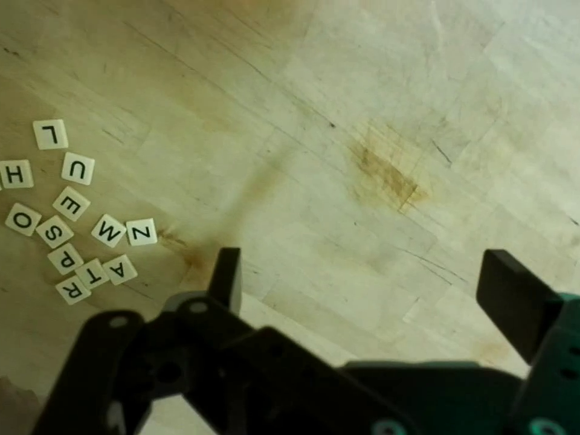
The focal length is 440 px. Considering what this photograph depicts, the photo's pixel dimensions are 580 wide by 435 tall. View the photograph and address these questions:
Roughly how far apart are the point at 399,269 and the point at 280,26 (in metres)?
0.196

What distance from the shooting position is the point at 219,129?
11.72 inches

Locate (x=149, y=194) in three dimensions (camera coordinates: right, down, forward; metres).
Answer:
(-0.098, -0.016, 0.307)

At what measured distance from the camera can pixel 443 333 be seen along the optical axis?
367mm

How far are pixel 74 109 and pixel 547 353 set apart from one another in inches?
11.38

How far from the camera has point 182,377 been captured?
0.115m

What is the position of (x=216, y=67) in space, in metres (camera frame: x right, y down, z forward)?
(-0.048, -0.097, 0.285)

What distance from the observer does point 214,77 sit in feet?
0.942

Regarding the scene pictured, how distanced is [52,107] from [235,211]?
0.450 feet

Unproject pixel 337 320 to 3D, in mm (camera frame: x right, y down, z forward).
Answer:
(37, 82, 353)

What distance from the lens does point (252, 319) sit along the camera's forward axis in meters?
0.345

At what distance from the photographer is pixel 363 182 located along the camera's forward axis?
32.0 cm

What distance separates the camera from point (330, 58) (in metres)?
0.291

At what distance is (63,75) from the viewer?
0.277 metres

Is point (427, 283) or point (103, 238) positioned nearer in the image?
point (103, 238)

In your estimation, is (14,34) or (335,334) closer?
(14,34)

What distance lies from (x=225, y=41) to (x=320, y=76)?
65 millimetres

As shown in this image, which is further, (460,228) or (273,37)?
(460,228)

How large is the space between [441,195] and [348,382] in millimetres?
273

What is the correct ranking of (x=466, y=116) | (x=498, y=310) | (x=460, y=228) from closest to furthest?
(x=498, y=310), (x=466, y=116), (x=460, y=228)

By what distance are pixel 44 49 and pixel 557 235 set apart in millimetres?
386

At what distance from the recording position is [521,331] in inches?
5.34

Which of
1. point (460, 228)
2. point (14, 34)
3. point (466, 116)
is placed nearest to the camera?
point (14, 34)
